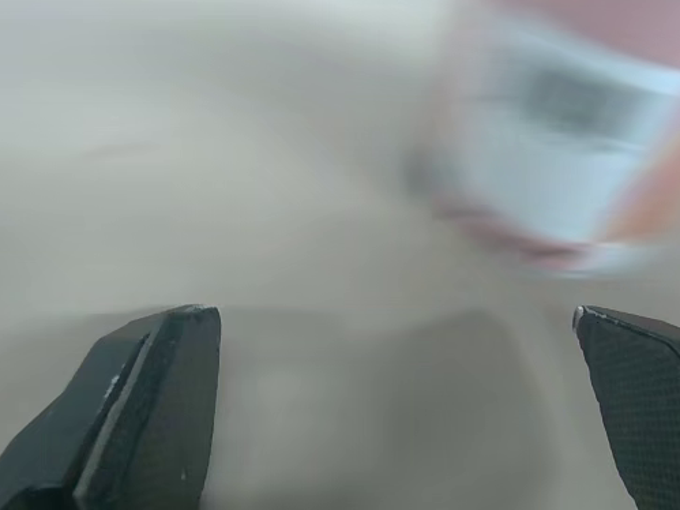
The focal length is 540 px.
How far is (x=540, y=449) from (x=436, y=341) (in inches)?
1.16

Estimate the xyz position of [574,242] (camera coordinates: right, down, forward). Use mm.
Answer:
(55, -3, 126)

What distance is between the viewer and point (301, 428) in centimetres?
10.0

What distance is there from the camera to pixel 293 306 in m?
0.117

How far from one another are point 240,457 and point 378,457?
0.083 ft

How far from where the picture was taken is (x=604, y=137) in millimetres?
101

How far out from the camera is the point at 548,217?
12.0 centimetres

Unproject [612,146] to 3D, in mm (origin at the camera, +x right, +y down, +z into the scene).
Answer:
(52, -21, 102)

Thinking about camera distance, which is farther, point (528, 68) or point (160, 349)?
point (528, 68)

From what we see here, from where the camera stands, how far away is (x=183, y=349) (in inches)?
3.02

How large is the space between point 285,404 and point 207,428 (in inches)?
0.83

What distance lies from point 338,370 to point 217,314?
0.029 m

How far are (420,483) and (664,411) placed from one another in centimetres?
4.3

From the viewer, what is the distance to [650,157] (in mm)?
104

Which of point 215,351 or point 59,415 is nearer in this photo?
point 59,415

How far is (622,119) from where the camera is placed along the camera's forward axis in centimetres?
9.8

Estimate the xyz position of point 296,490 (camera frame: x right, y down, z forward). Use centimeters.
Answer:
(-0.8, 4.1, 9.3)

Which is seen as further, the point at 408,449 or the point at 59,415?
the point at 408,449

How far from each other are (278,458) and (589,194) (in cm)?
8.2

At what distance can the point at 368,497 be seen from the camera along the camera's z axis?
3.68 inches

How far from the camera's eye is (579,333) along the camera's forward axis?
10.0cm
